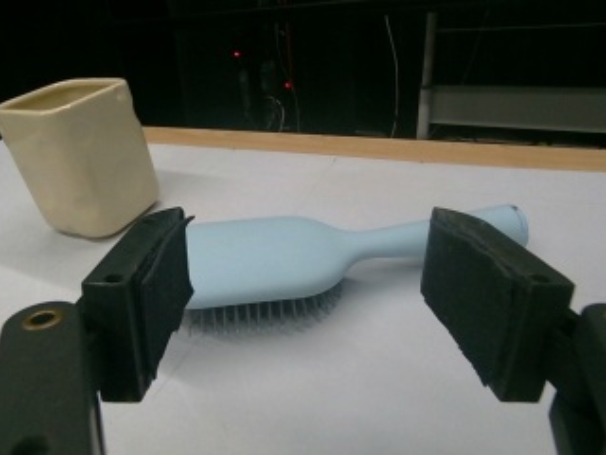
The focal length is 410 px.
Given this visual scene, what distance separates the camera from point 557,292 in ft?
0.24

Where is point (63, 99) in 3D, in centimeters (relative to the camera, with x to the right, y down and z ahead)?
(-19.7, -10.6, 32.4)

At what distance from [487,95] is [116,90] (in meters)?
1.43

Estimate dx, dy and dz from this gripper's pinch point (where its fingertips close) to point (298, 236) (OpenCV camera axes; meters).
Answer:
(-0.004, -0.004, 0.119)

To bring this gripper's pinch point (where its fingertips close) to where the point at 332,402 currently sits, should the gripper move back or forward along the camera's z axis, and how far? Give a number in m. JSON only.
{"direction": "forward", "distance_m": 0.075}

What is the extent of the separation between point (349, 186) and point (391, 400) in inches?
7.97

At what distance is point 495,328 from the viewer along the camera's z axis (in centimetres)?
8.3

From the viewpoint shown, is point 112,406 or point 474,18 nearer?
point 112,406

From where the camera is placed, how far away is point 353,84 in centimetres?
169.0

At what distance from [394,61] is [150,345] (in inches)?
64.49

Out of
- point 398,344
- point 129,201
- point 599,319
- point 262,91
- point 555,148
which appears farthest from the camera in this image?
point 262,91

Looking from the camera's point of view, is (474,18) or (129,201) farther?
(474,18)

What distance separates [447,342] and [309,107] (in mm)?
1774

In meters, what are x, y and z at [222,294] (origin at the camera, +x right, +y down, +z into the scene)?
(-0.040, 0.033, 0.201)

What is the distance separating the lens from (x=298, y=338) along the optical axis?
0.723 ft

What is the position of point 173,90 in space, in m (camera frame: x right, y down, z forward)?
(-0.447, -0.473, 1.384)

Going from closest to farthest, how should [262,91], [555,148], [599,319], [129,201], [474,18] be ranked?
[599,319] < [129,201] < [555,148] < [474,18] < [262,91]

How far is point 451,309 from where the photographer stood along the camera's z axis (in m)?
0.10

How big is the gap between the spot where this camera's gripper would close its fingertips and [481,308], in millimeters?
45

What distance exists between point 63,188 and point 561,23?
146.5 centimetres

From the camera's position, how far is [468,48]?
141.1 cm

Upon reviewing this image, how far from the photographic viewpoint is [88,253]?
0.31 m

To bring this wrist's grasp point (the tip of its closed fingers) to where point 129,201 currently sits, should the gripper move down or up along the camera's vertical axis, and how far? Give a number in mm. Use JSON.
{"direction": "up", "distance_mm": 29}

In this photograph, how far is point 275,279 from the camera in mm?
206

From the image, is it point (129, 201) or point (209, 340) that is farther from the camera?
point (129, 201)

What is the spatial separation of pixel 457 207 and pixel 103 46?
1.32 metres

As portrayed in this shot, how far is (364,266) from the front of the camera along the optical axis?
265 mm
